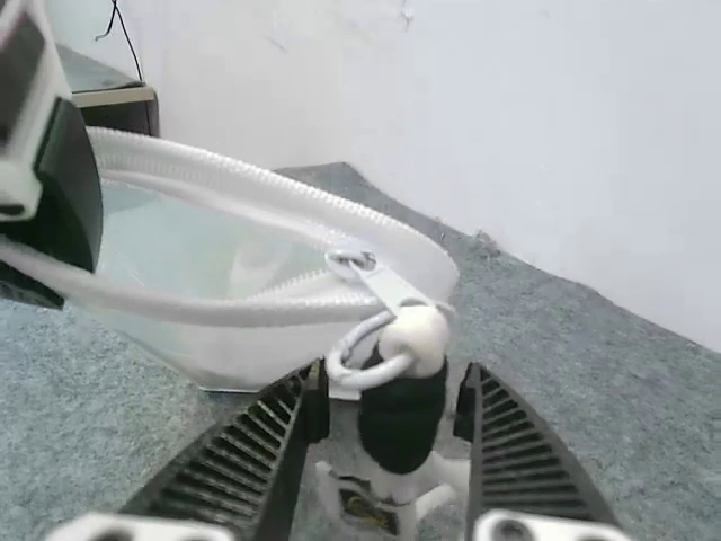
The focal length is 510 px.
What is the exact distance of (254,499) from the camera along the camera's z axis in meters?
0.08

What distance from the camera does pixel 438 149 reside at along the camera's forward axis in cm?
49.2

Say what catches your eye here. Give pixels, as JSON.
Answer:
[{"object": "slider", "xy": [358, 265]}]

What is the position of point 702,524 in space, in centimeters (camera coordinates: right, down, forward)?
(15.6, 11.9, 23.8)

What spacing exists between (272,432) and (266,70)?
67.5 cm

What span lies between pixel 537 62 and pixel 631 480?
30.1 cm

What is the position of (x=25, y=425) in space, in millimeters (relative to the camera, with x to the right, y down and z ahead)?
(-183, 82, 269)

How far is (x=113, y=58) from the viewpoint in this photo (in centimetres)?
118.5

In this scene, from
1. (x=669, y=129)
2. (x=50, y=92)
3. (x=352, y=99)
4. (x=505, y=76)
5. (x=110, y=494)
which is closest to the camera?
(x=50, y=92)

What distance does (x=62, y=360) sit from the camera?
31.2 cm

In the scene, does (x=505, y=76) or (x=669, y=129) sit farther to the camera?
(x=505, y=76)

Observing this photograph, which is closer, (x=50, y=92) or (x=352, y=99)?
(x=50, y=92)

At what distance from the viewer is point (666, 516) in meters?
0.24

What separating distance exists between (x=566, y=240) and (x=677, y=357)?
0.12 metres

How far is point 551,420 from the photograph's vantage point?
11.35 inches

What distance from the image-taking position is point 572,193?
0.40m

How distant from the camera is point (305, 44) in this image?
1.997 feet

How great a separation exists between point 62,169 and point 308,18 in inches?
21.51
